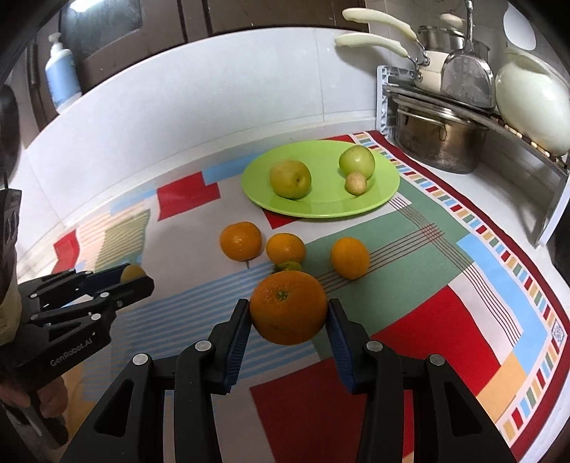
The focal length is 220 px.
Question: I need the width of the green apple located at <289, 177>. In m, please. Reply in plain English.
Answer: To fit around the green apple located at <289, 177>, the fingers should spread 0.049 m.

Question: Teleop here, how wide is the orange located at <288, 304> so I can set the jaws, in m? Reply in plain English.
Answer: The real width of the orange located at <288, 304> is roughly 0.040 m.

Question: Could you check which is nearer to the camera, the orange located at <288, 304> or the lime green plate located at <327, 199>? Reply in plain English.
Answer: Checking the orange located at <288, 304> against the lime green plate located at <327, 199>, the one with less depth is the orange.

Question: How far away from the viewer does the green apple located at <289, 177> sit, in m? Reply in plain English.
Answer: The distance between the lens and the green apple located at <289, 177> is 0.243 m.

